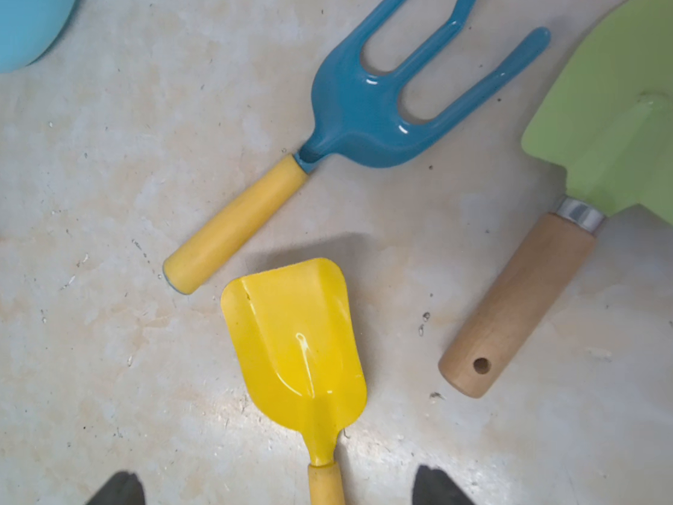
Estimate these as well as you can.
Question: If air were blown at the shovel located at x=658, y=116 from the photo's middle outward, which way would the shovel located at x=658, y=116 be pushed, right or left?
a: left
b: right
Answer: b

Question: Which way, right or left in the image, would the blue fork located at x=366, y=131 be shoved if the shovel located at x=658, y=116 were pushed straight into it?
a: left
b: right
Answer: a

